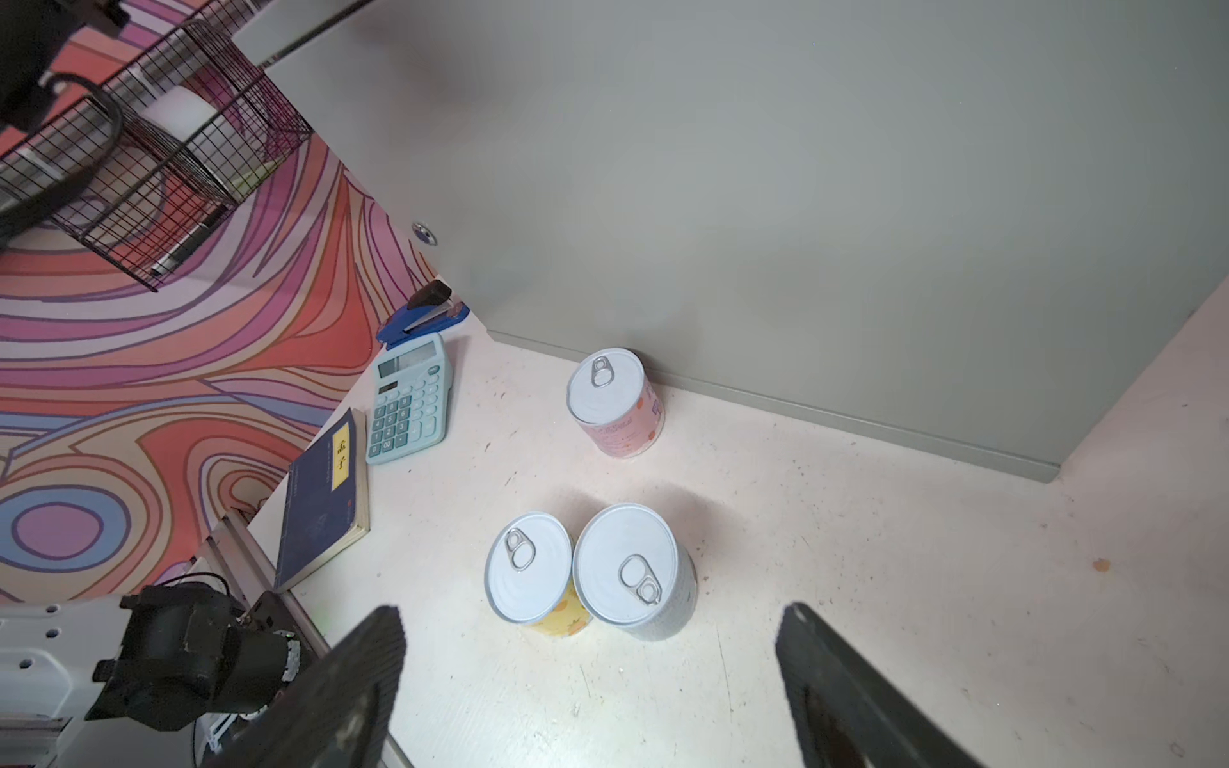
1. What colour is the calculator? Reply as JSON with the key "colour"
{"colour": "light blue"}
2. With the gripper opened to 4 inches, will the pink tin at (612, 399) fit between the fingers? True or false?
true
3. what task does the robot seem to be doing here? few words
Probably picking up or sorting cans
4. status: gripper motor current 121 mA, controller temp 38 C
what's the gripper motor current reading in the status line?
The gripper motor current is 121 mA.
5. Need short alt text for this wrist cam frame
Ring-pull cans on a pale worktop
